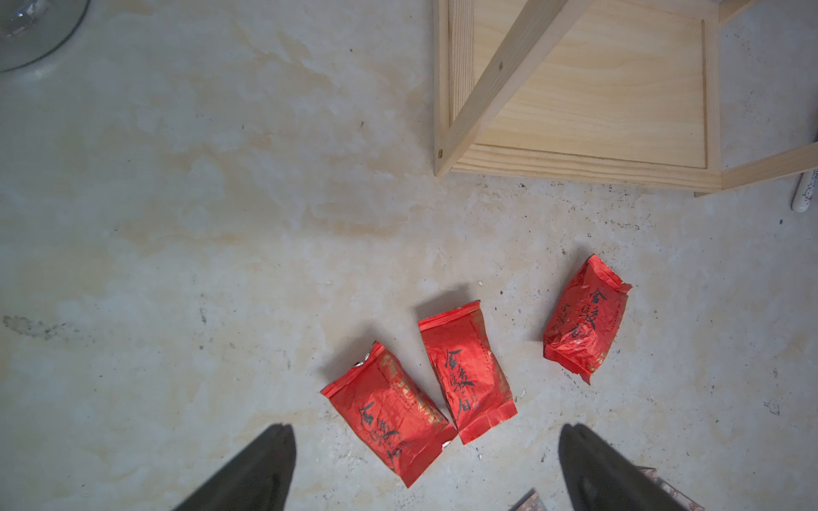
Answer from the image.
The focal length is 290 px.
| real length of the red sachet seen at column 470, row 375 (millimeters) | 99 |
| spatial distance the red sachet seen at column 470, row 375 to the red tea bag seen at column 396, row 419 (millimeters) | 65 |
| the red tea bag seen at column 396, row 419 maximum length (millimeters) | 91 |
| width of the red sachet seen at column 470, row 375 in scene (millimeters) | 49 |
